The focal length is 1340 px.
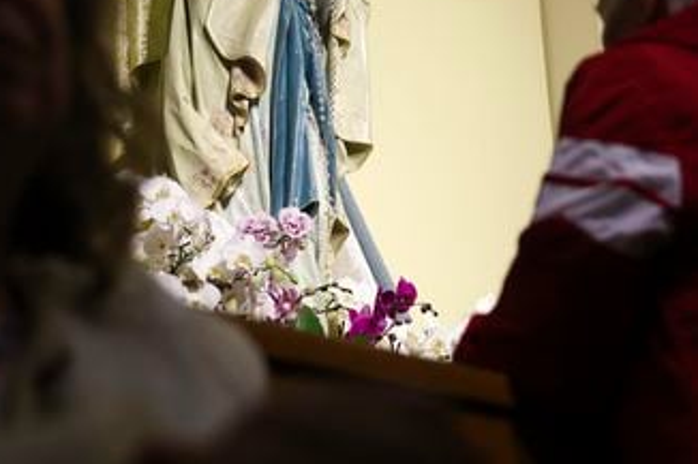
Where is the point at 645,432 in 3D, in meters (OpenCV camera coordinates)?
(0.22, 0.15, 1.00)

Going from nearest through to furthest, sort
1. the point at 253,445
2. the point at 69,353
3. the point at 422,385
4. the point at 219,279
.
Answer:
the point at 253,445, the point at 69,353, the point at 422,385, the point at 219,279

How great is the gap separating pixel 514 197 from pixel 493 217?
136 mm

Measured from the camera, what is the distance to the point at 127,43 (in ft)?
8.50

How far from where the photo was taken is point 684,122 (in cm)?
104

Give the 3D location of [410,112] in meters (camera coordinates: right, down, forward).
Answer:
(0.17, -0.33, 3.70)

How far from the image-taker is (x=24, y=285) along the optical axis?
0.64 meters

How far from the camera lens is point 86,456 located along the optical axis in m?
0.37

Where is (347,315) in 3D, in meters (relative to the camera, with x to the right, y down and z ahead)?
(0.00, 0.13, 2.05)

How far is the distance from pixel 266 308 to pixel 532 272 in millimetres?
797

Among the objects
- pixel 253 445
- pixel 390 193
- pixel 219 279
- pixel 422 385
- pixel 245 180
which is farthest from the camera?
pixel 390 193

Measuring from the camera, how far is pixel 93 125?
2.50 ft

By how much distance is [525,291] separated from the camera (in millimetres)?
1033

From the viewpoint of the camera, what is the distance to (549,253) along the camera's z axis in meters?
1.01

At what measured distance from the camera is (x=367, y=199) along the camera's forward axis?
343 cm

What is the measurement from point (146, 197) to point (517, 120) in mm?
2434

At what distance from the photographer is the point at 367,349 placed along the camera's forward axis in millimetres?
989

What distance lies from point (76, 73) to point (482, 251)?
299cm

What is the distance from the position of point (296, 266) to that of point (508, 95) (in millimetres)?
1866

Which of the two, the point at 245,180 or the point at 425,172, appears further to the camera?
the point at 425,172

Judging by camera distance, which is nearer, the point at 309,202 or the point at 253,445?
the point at 253,445

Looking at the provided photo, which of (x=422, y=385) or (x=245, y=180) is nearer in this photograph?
(x=422, y=385)

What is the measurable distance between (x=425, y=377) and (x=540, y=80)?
338 centimetres
